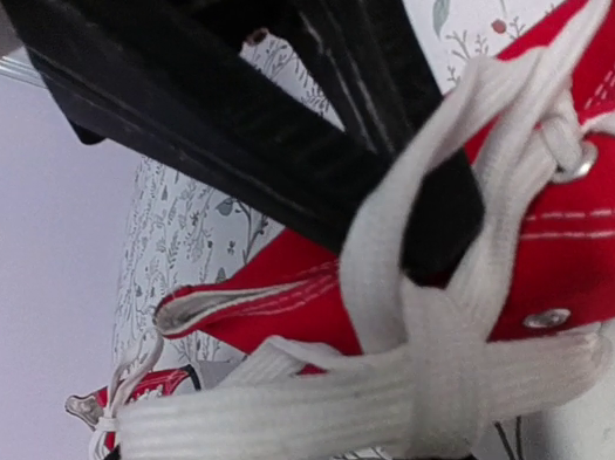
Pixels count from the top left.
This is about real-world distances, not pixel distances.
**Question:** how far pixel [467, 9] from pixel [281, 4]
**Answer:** about 0.107 m

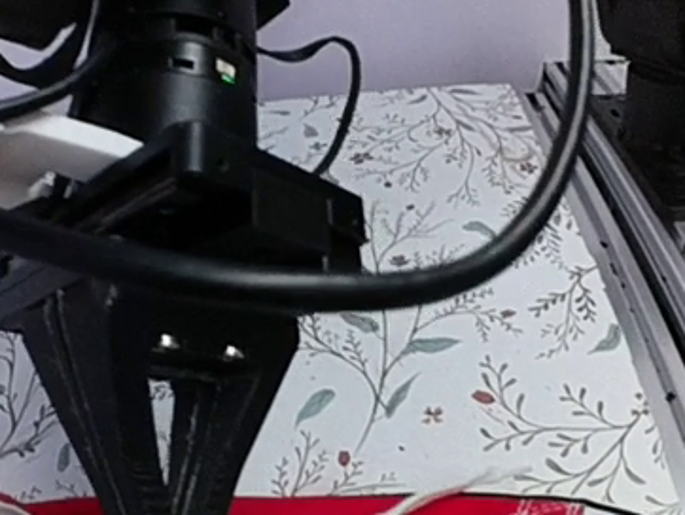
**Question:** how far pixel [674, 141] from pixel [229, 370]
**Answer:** about 0.387 m

